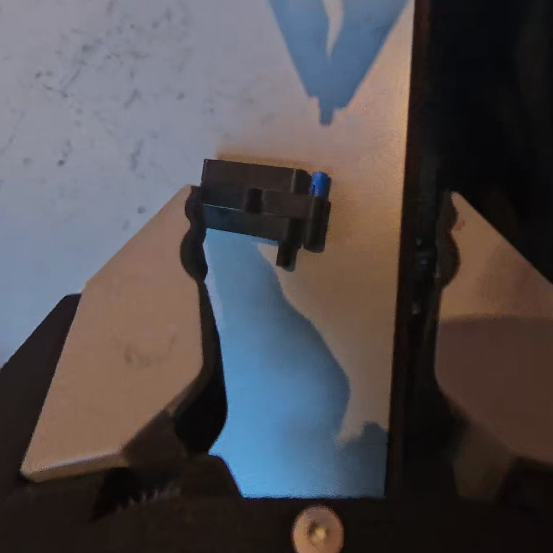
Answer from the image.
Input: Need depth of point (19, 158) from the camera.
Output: 7.9 in.
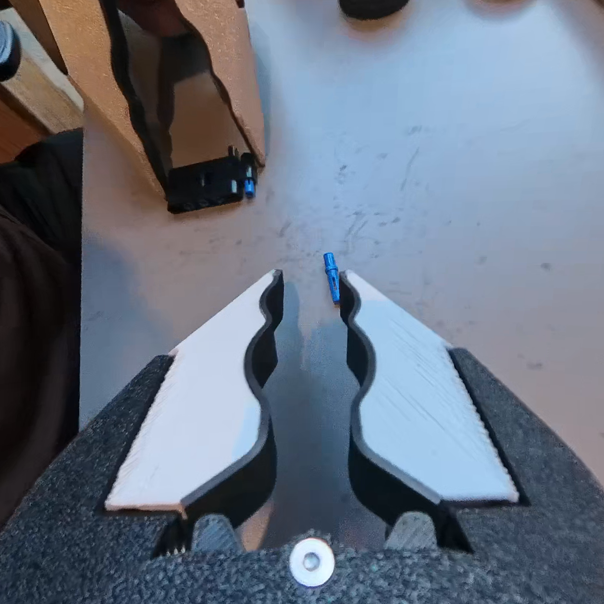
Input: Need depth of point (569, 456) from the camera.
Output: 2.7 in.
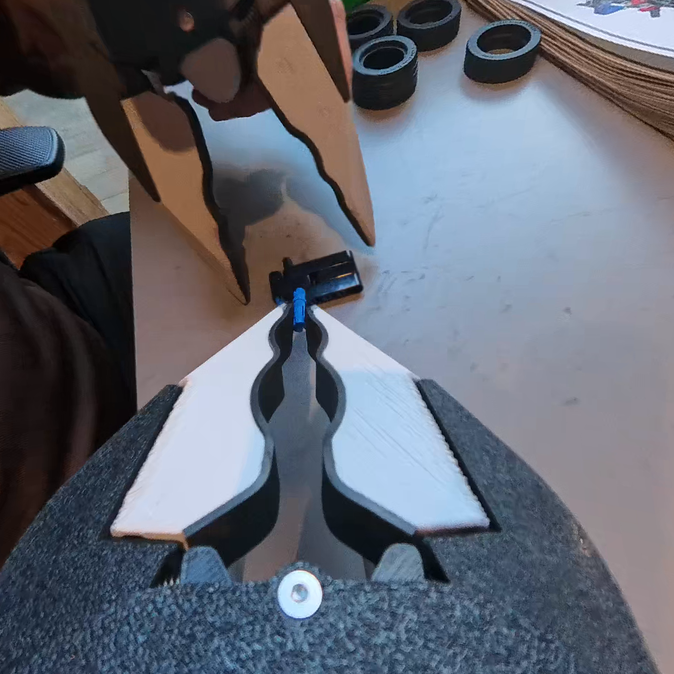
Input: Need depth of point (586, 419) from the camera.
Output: 6.3 in.
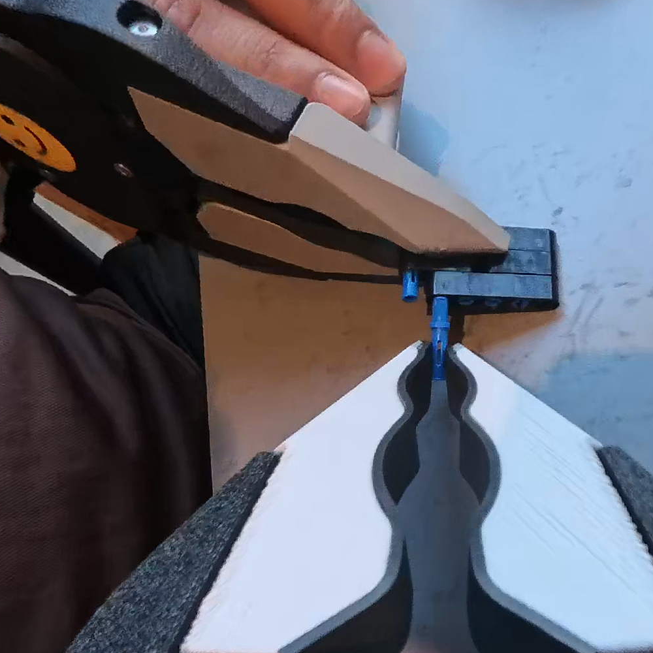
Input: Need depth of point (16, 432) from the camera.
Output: 10.1 in.
